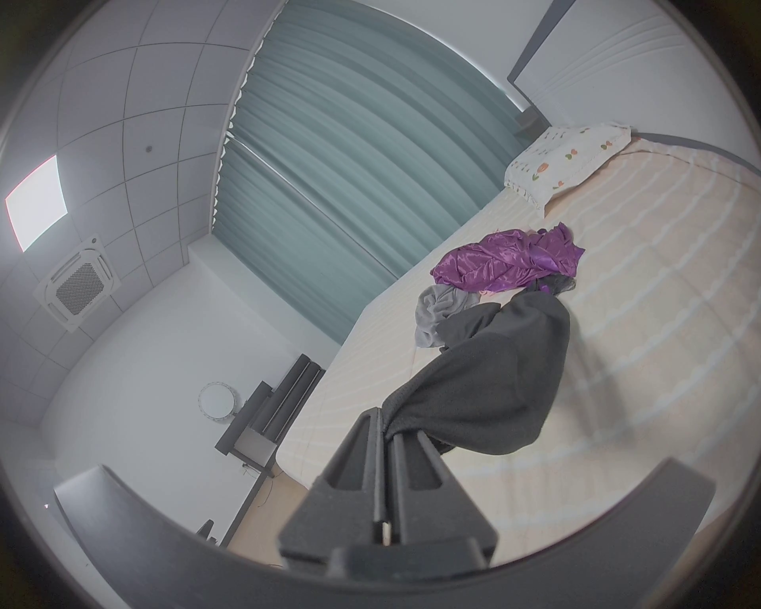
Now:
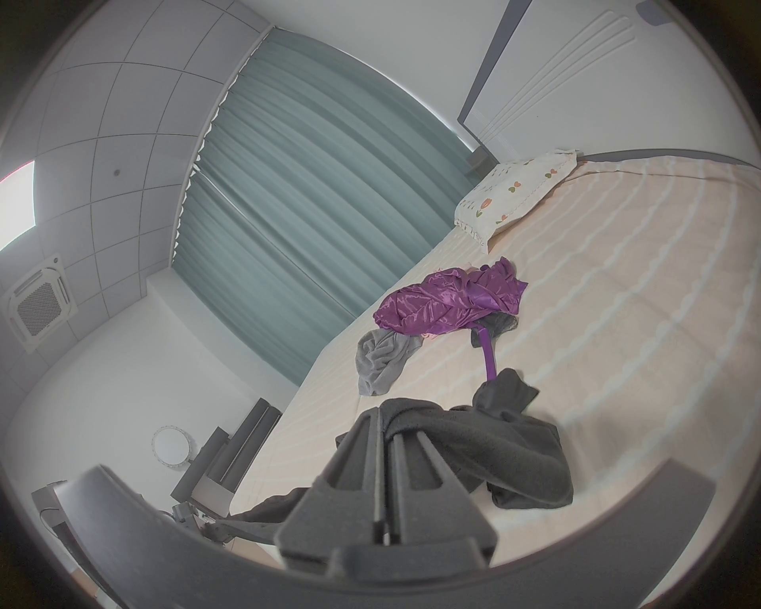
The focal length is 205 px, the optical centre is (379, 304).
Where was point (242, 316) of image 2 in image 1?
[285, 277]
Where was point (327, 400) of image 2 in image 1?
[378, 352]
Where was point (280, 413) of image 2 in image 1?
[320, 368]
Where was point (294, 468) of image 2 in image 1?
[346, 415]
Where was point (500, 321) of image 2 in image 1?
[560, 282]
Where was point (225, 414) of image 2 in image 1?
[268, 368]
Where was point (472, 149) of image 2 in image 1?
[522, 108]
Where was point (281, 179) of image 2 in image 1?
[321, 140]
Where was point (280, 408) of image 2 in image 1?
[320, 363]
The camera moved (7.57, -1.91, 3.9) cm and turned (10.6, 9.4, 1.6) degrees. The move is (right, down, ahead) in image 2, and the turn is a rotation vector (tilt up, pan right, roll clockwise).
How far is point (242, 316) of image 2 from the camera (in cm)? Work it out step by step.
Match in image 1: (285, 277)
Lens distortion: too large to triangulate
Estimated depth ≈ 235.9 cm
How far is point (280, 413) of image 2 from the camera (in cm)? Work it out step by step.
Match in image 1: (320, 368)
Lens distortion: too large to triangulate
Estimated depth ≈ 240.7 cm
